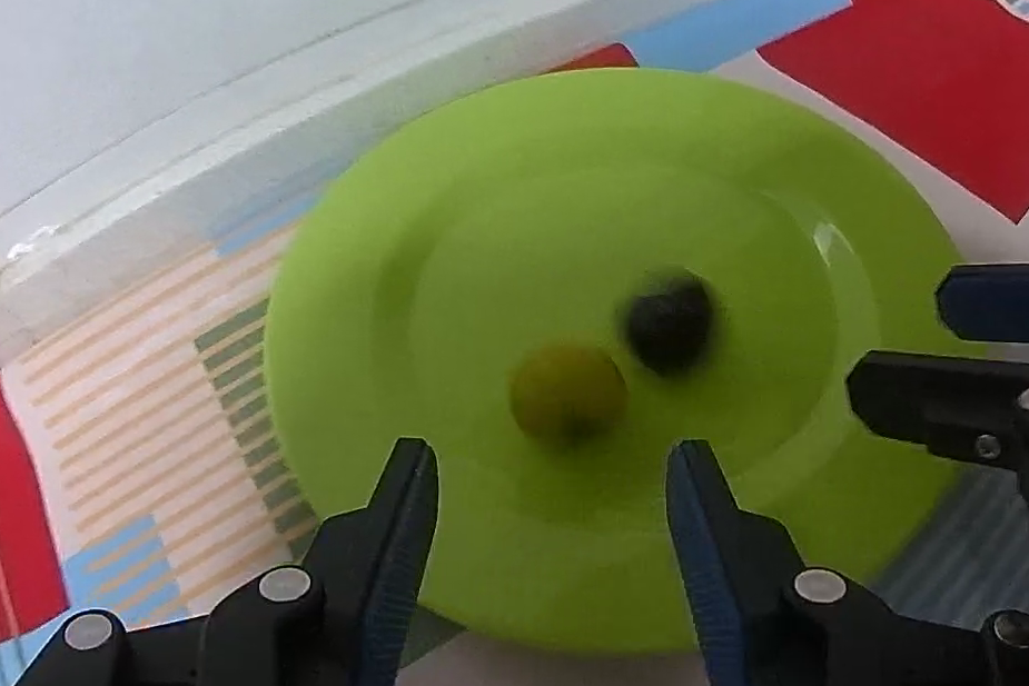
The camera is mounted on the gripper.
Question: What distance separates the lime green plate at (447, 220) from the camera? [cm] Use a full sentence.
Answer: Looking through the camera, the lime green plate at (447, 220) is about 23 cm away.

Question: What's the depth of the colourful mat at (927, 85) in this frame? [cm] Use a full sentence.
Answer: The camera sees the colourful mat at (927, 85) at a depth of 29 cm.

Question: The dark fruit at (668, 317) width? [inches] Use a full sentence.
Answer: A gripper closing on the dark fruit at (668, 317) needs an opening of about 1 in.

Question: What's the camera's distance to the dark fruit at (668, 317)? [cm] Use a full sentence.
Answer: The camera sees the dark fruit at (668, 317) at a depth of 19 cm.

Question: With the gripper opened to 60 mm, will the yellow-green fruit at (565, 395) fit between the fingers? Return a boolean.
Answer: True

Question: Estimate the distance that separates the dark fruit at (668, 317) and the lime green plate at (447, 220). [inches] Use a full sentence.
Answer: Going straight from the dark fruit at (668, 317) to the lime green plate at (447, 220) covers 3 in.

